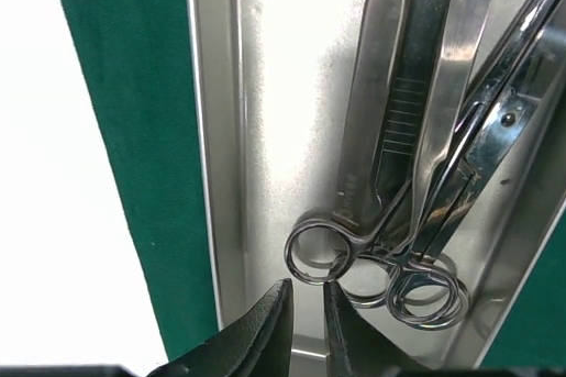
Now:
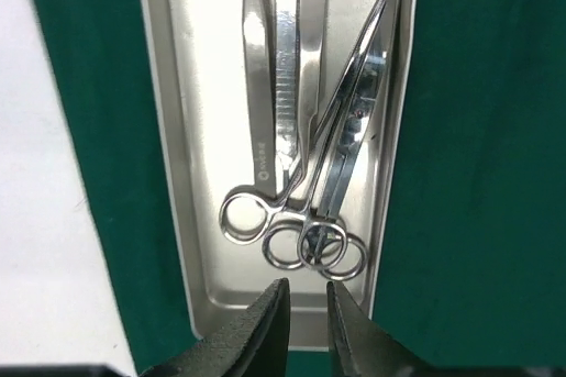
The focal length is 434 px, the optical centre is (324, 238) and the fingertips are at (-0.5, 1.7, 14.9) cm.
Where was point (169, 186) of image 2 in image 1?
[207, 209]
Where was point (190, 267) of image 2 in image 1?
[227, 302]
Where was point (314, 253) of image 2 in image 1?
[399, 294]
